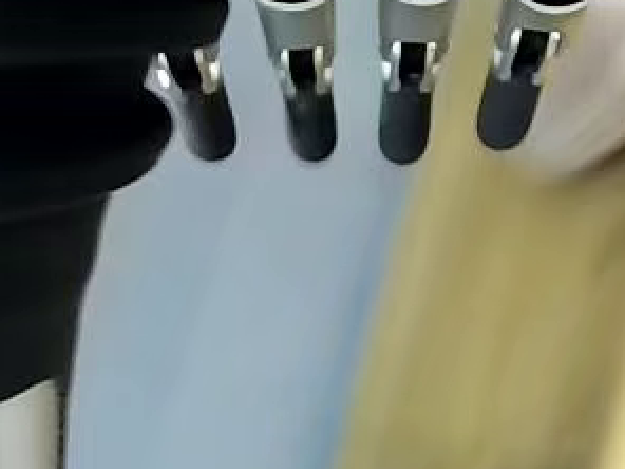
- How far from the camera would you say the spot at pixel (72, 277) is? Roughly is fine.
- Looks like 7 cm.
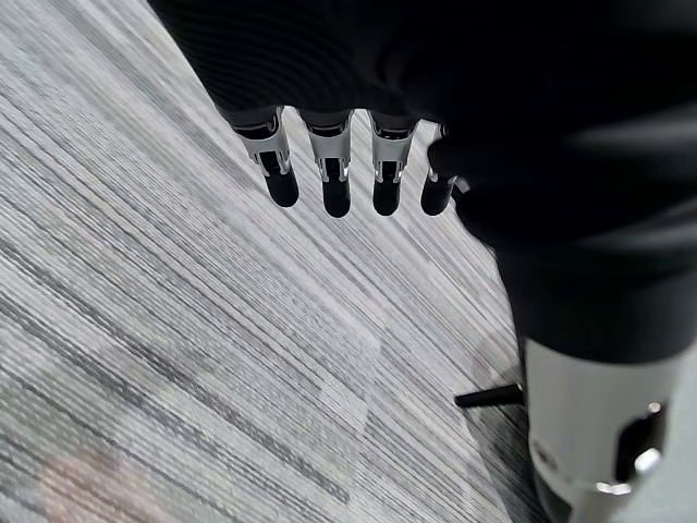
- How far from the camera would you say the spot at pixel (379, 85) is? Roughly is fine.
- Looks like 7 cm.
